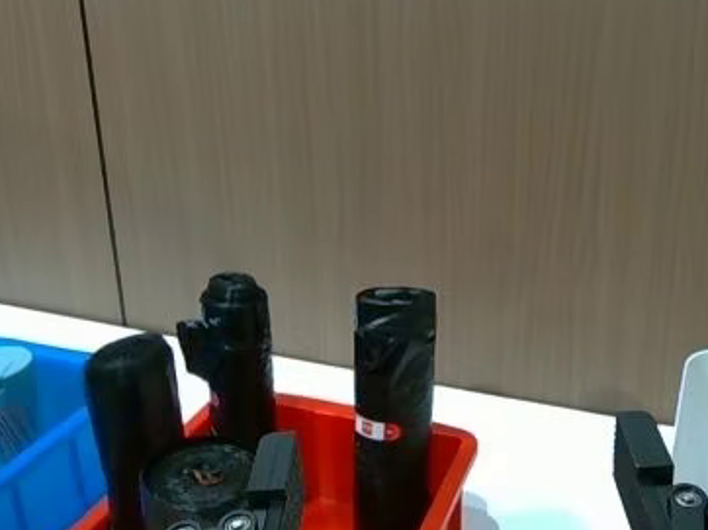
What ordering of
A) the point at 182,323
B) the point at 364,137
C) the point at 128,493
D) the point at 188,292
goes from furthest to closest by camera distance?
1. the point at 188,292
2. the point at 364,137
3. the point at 182,323
4. the point at 128,493

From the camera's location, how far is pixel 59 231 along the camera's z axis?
77.7 cm

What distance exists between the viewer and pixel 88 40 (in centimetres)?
68.1

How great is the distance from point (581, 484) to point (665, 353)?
0.12m

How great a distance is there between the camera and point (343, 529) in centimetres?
50.1

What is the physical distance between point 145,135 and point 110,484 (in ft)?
1.24

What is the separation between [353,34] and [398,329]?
266 millimetres

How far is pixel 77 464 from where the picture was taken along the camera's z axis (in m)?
0.52

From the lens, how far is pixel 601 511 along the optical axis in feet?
1.68

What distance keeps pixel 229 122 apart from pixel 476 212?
0.22 metres

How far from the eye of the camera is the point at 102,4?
2.173 ft

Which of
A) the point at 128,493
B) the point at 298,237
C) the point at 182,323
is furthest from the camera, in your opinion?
the point at 298,237

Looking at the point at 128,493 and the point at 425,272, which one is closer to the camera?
the point at 128,493

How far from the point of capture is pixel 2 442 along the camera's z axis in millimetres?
548

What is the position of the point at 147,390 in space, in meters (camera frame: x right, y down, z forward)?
(-0.095, 0.058, 0.379)

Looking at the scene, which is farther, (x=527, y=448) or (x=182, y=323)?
(x=527, y=448)

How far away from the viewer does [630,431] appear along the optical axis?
149mm

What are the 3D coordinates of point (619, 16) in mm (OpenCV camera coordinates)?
(181, -170, 499)

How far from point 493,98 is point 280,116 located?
180 mm

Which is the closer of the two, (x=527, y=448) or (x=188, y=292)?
(x=527, y=448)

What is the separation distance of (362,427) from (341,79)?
0.28 m

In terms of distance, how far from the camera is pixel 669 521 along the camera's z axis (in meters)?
0.13

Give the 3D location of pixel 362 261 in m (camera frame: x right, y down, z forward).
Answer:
(0.009, -0.004, 0.654)
